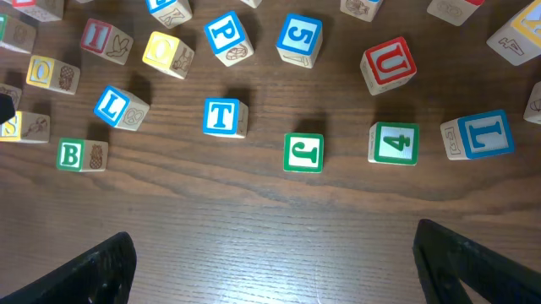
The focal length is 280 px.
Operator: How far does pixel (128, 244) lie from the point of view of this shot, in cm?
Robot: 9 cm.
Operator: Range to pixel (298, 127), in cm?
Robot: 25 cm.
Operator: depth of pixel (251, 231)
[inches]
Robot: 10 in.
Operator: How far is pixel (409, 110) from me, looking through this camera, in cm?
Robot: 23 cm.
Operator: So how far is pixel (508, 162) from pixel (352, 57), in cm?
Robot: 15 cm.
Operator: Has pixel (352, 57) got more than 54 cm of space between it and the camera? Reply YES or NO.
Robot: NO.
